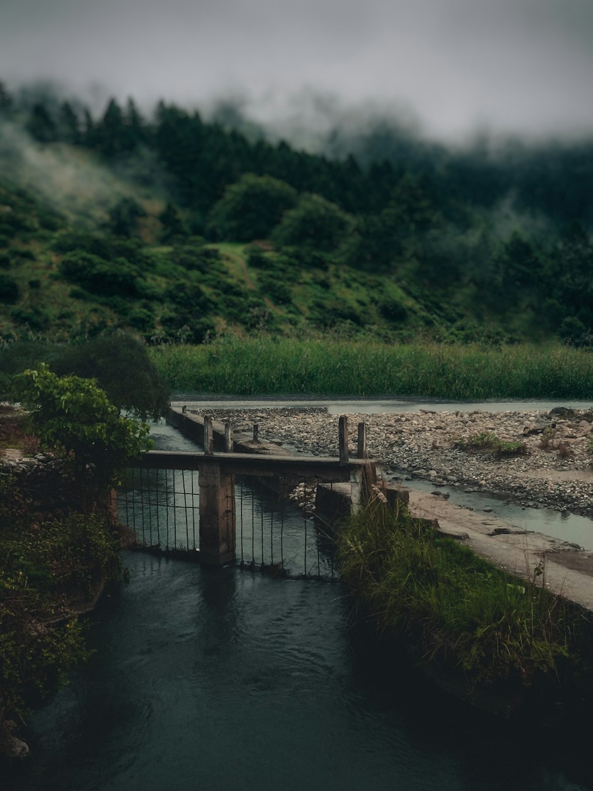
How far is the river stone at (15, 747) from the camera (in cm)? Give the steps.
Endpoints: (1, 748), (29, 748)
Actual span ≈ 29.1 cm
Apparent span = 29 − 1 = 28 px
Focal length ≈ 820 px
Distance = focal length × actual span ÷ apparent span = 820 × 29.1 ÷ 28 = 852.2 cm
